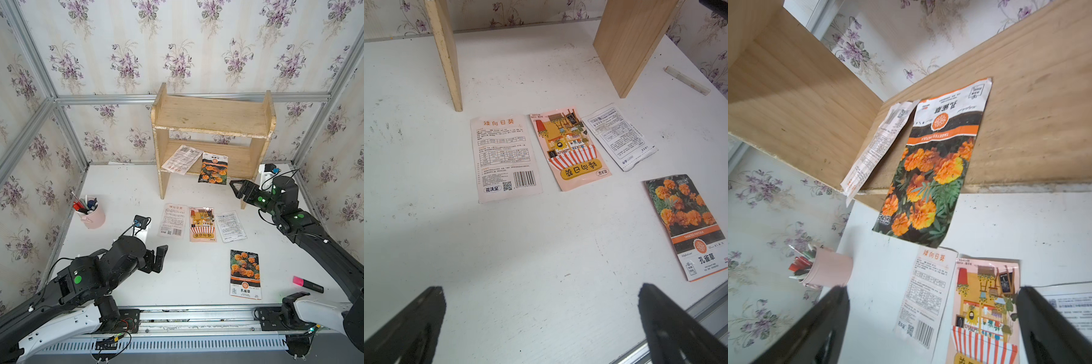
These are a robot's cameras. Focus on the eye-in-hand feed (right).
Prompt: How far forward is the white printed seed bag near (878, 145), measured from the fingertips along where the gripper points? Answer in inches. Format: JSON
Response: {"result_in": 9.9}

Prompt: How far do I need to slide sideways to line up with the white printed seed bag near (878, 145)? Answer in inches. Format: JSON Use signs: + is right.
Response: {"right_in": -3.2}

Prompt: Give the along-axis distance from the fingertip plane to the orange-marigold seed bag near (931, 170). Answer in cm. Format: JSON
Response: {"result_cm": 12.5}

